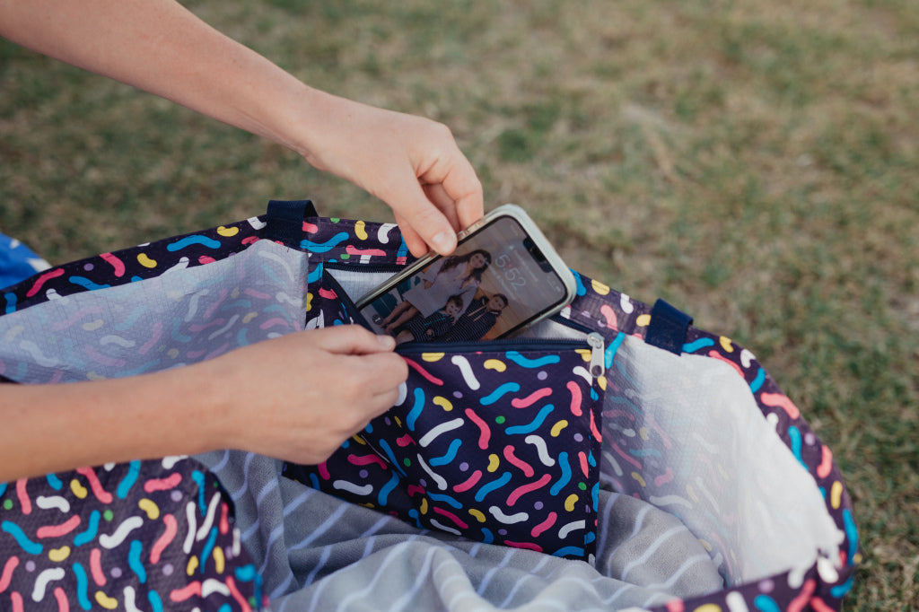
distance the zip pocket seen at (485,446) and point (484,262)
12.3 cm
Checking: how far is point (65,447) from my camera right now?
49.2 cm
I'd like the distance from the camera to the smartphone.
62.1 cm
From where this photo was taken, how far away is the gray blanket?
56.5 cm
the depth at the zip pocket seen at (485,446)?
61.1 cm
The zipper seen at (481,345) — depth?
57.7 cm
the depth at point (290,448)?
51.5 cm
